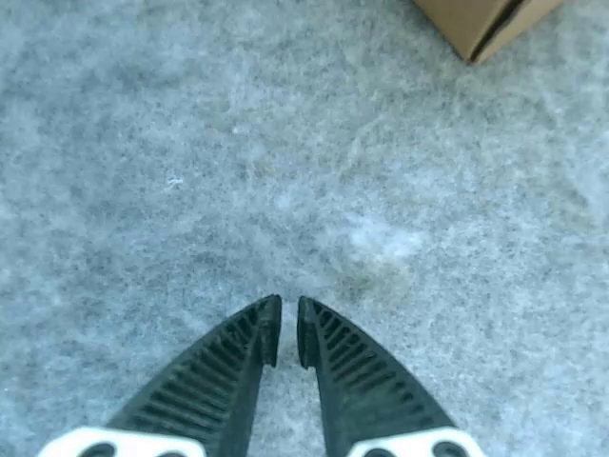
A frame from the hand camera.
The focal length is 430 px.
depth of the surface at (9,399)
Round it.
Roughly 0.13 meters from the viewpoint.
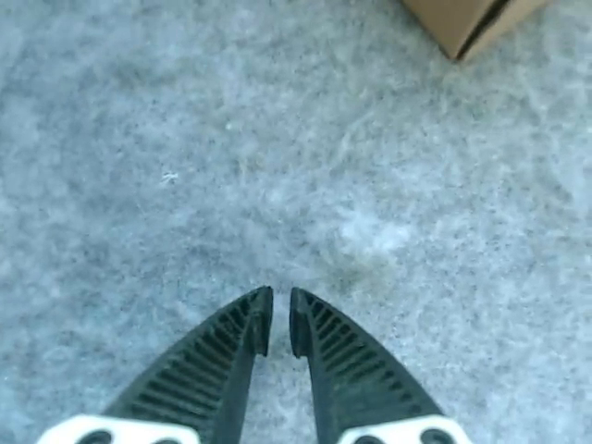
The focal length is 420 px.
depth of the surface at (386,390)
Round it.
Roughly 0.09 meters from the viewpoint.
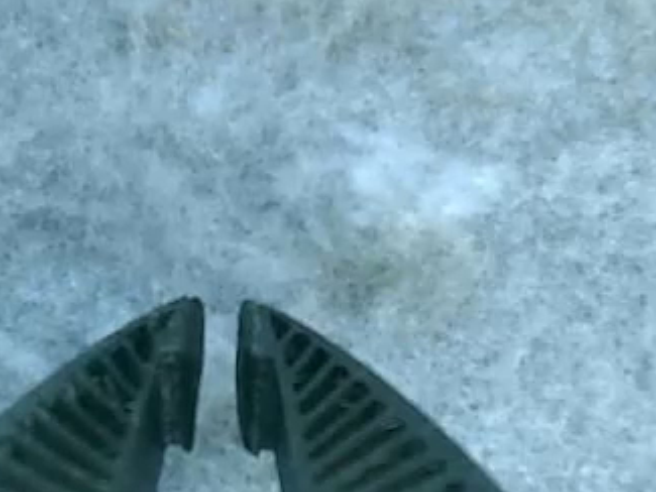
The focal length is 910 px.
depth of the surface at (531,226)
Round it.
Roughly 0.14 meters from the viewpoint.
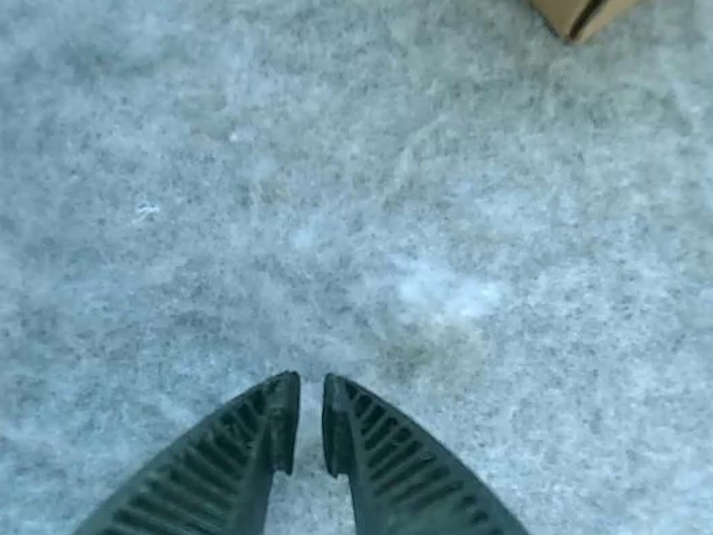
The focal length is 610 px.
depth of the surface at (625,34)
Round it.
Roughly 0.15 meters from the viewpoint.
